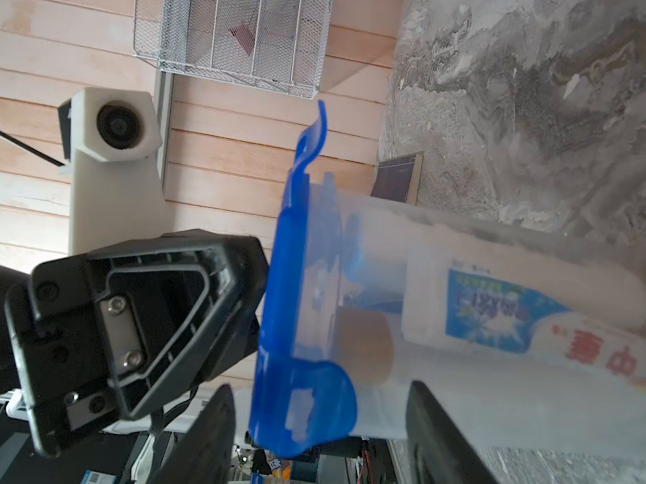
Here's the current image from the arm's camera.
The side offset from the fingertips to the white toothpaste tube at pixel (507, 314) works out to 5 cm to the right.
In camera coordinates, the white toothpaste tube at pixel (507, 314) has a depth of 10 cm.
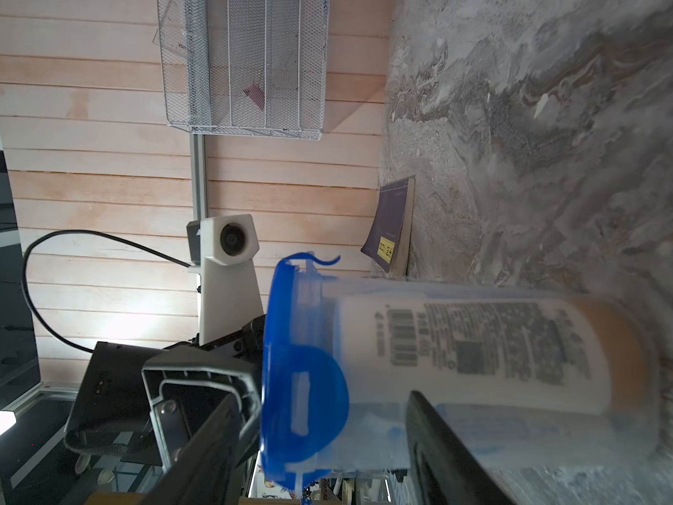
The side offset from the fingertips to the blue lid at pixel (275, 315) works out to 2 cm to the left.
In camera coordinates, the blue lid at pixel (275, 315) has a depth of 10 cm.
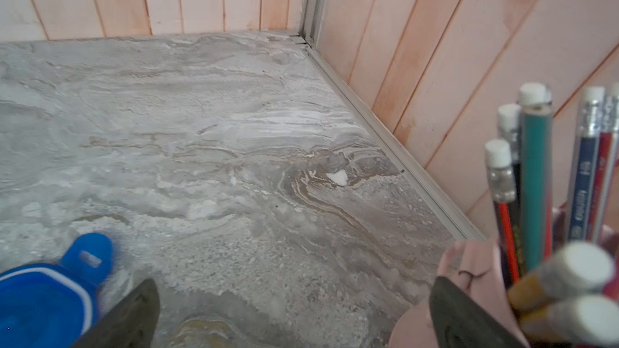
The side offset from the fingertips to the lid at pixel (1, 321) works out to 18 cm to the left.
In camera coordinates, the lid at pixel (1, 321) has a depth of 17 cm.
